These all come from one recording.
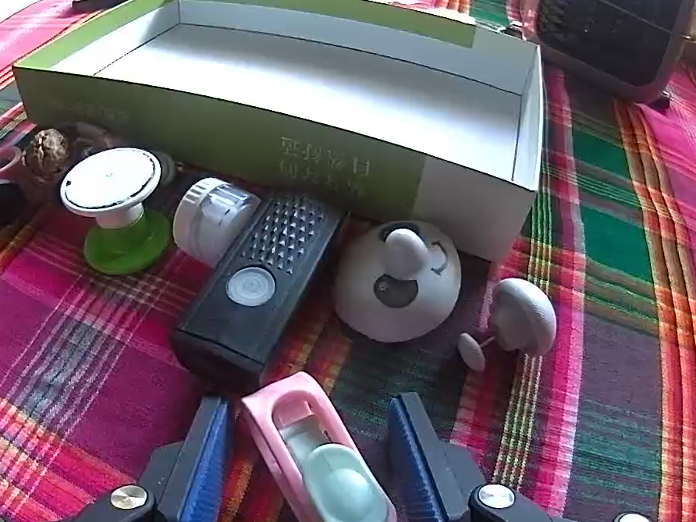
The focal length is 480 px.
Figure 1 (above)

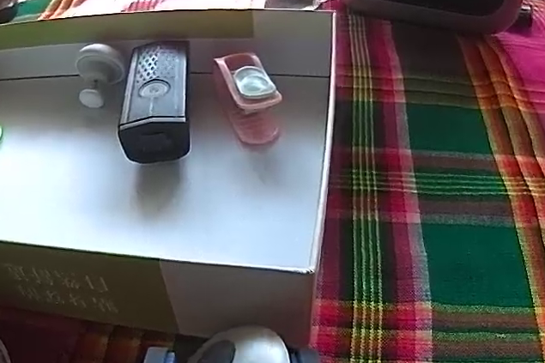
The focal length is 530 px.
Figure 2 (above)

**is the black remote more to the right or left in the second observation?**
left

